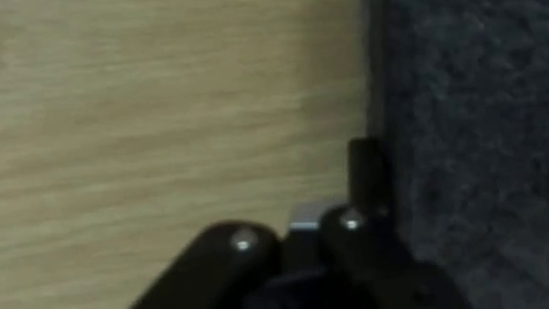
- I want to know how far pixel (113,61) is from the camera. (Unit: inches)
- 6.9 inches
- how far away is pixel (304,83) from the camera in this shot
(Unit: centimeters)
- 17.5 centimeters
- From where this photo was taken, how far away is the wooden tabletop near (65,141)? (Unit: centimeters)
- 18.5 centimeters
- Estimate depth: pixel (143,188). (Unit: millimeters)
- 190 millimeters
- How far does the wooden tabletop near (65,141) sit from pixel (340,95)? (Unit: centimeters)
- 7.0 centimeters
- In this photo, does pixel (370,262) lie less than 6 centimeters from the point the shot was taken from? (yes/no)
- No
